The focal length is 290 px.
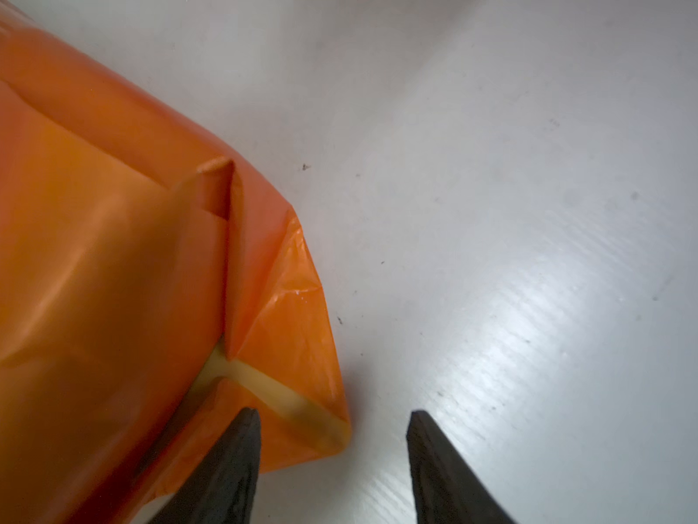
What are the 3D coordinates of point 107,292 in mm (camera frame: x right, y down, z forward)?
(-55, 7, 63)

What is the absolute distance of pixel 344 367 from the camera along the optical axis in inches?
5.41

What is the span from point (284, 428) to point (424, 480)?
0.075 m

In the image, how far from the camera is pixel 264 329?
135 mm

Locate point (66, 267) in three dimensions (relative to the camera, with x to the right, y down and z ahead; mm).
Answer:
(-59, 1, 57)

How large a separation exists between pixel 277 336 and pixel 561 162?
0.154 m

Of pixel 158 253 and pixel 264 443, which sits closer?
pixel 158 253

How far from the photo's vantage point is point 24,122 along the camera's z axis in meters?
0.059

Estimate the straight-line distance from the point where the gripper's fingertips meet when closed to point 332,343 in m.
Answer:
0.046

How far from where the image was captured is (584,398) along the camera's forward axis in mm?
130

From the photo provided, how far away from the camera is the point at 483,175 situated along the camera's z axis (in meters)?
0.144

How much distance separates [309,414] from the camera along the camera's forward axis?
13.3 cm

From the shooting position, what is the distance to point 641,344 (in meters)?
0.131

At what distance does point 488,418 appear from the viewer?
132 millimetres

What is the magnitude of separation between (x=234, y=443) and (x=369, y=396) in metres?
0.074

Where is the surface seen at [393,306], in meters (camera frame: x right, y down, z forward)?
(0.020, 0.020, 0.139)

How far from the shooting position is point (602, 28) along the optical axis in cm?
15.0

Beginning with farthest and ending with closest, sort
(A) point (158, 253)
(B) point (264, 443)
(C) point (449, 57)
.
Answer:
(C) point (449, 57) > (B) point (264, 443) > (A) point (158, 253)

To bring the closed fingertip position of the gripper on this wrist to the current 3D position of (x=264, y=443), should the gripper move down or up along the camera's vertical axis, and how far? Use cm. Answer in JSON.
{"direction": "down", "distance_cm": 2.6}

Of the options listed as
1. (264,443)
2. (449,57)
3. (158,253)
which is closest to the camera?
(158,253)

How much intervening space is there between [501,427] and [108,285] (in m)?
0.152

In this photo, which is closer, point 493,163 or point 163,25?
point 493,163

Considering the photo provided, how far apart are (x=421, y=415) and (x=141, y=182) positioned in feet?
0.310

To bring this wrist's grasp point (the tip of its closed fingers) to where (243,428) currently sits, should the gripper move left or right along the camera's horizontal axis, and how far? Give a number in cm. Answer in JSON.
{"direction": "left", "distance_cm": 2.4}

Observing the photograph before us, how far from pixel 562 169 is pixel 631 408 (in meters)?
0.101

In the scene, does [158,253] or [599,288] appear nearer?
[158,253]

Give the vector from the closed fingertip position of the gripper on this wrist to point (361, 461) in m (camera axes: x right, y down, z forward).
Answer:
(0.011, 0.034, 0.039)
